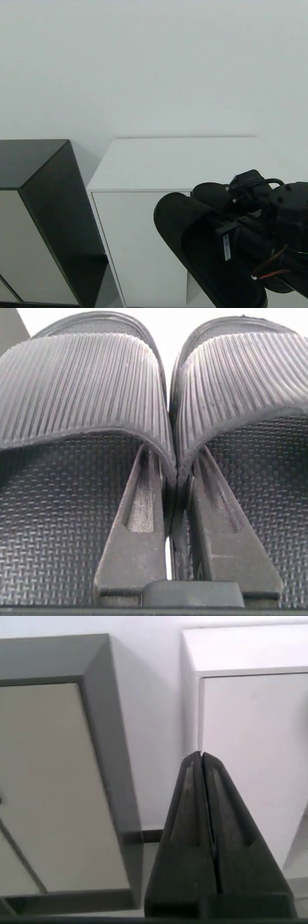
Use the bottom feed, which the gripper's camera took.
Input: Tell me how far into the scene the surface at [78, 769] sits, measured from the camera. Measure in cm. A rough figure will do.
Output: 58 centimeters.
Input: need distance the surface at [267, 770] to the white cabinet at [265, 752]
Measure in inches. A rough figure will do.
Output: 2 inches.
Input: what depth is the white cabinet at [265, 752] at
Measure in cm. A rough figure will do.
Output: 55 centimeters.
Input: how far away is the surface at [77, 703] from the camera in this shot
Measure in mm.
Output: 495 millimeters.
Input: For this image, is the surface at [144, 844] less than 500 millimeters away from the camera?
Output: No.
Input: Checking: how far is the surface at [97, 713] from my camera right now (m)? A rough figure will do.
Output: 0.55 meters.
